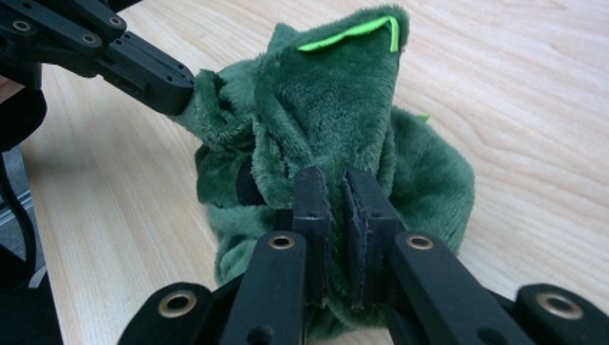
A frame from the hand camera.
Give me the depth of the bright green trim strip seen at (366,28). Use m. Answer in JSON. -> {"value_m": 0.115}
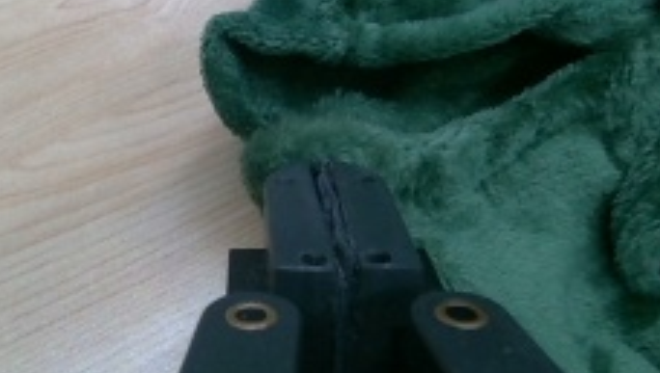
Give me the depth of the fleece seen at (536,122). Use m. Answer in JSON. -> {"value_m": 0.142}
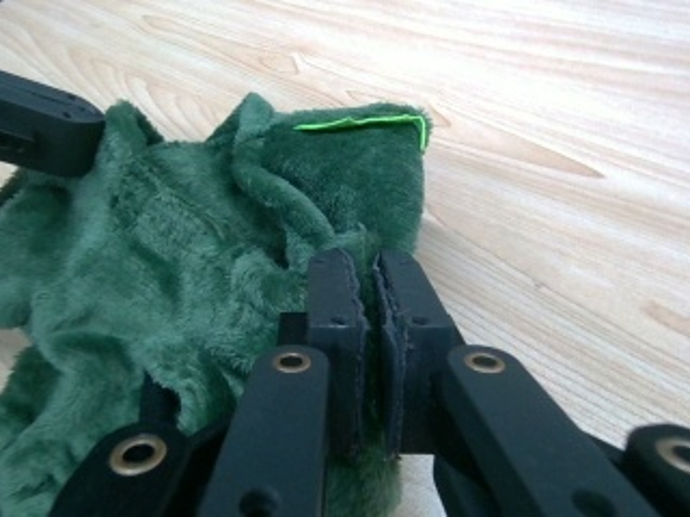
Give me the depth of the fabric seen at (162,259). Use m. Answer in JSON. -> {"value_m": 0.140}
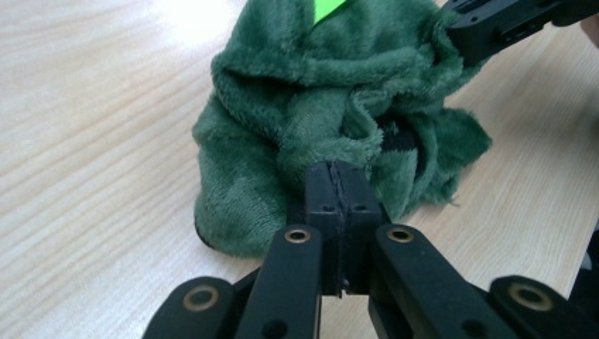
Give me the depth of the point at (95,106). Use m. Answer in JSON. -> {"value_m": 0.183}
